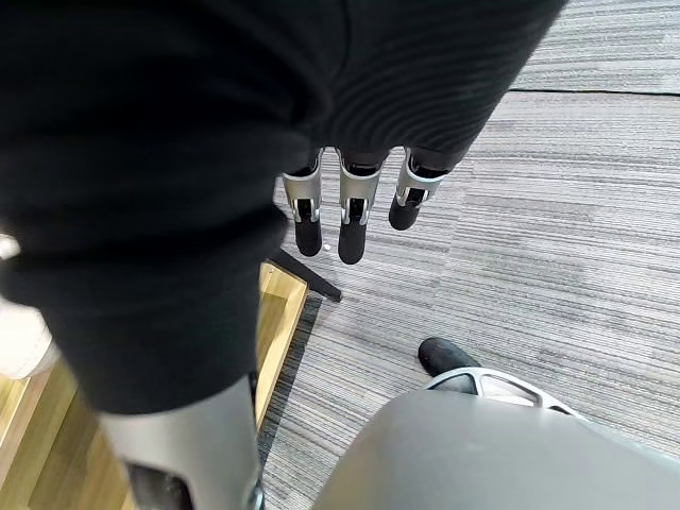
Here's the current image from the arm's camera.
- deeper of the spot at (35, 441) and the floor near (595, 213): The floor near (595, 213).
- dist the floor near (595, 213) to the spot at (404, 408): 56.8 cm.
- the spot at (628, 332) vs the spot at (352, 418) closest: The spot at (628, 332).
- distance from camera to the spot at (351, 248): 17.2 cm.
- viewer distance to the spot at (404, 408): 14.7 cm.
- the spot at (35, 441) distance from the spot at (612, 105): 92.0 cm.
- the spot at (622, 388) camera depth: 44.4 cm.
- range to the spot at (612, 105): 55.5 cm.
